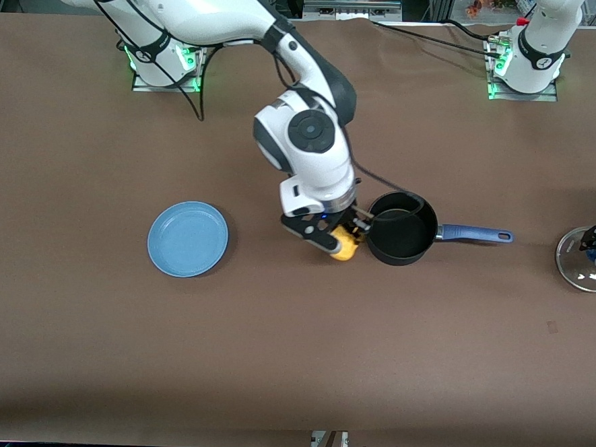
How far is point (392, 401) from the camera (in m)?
0.99
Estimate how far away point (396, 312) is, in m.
1.05
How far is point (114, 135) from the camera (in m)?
1.21
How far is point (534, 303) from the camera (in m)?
1.06
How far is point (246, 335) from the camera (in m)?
1.03
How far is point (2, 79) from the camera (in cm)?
126.6
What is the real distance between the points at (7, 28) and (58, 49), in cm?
18.7
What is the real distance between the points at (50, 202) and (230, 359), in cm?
63.8
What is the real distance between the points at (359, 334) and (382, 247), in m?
0.22
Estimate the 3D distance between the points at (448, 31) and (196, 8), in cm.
93.3
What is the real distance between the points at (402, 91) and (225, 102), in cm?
50.2
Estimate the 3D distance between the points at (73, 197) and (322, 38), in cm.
82.3
